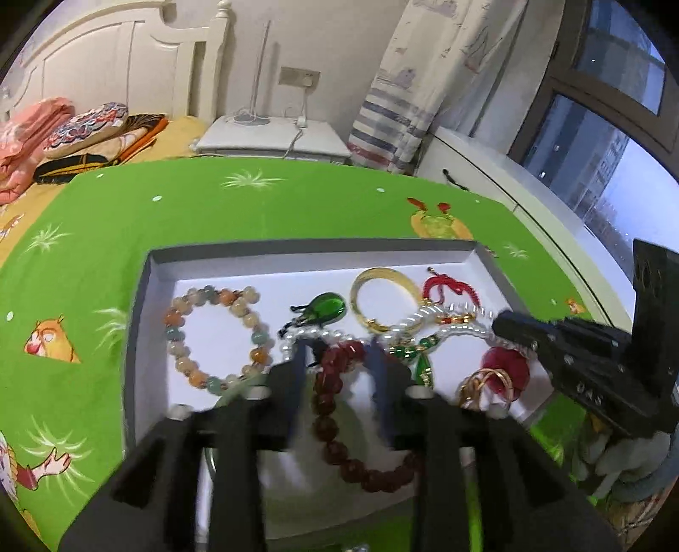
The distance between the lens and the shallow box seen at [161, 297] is 14 cm.
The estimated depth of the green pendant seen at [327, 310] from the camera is 17 cm.
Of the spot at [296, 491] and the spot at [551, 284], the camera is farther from the spot at [551, 284].
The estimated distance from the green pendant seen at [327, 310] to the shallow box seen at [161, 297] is 11 cm.
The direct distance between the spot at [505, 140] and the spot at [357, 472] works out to 112 cm.
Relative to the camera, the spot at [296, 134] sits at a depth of 86 cm.
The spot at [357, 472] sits 9 cm from the camera.
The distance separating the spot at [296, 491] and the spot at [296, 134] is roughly 100 cm.
